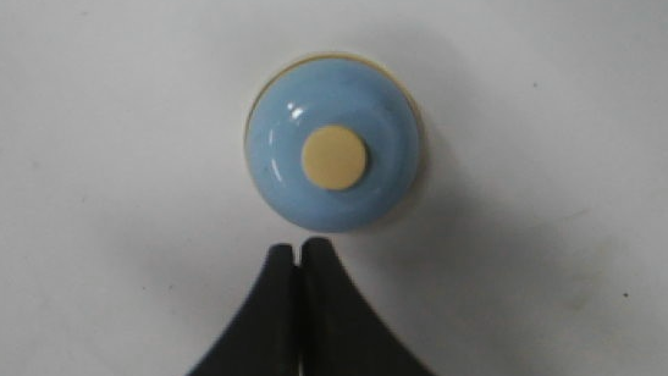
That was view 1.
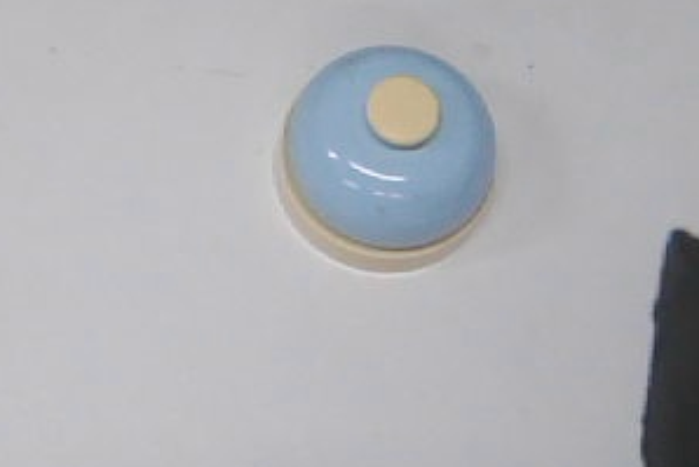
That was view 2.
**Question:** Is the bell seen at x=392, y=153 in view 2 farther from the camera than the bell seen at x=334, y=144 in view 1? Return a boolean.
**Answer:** True

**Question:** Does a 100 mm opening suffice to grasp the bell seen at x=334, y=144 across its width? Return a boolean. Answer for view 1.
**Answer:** True

